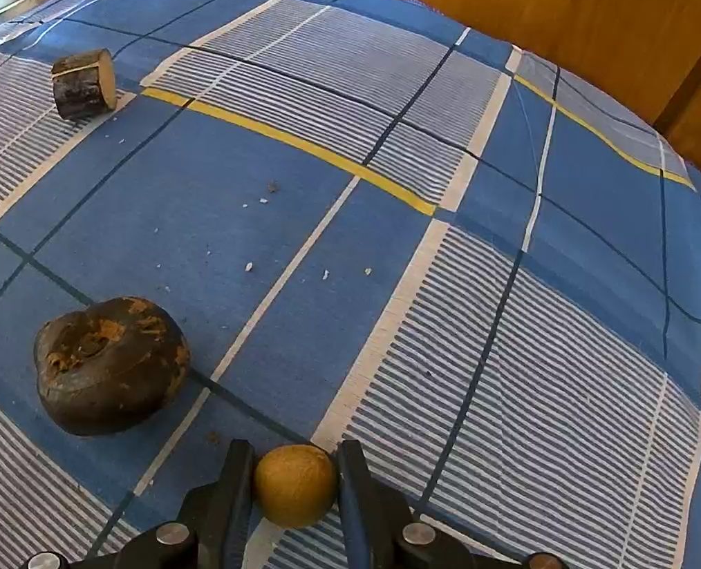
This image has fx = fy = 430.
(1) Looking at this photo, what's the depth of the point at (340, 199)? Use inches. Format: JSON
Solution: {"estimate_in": 6.8}
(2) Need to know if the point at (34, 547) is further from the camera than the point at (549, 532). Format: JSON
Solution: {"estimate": false}
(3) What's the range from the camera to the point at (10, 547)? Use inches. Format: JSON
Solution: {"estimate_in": 3.2}
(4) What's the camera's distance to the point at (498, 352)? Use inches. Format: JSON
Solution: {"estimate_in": 5.9}
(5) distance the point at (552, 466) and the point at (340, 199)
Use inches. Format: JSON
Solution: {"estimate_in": 5.2}
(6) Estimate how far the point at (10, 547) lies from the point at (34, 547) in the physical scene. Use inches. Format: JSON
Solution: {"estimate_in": 0.4}
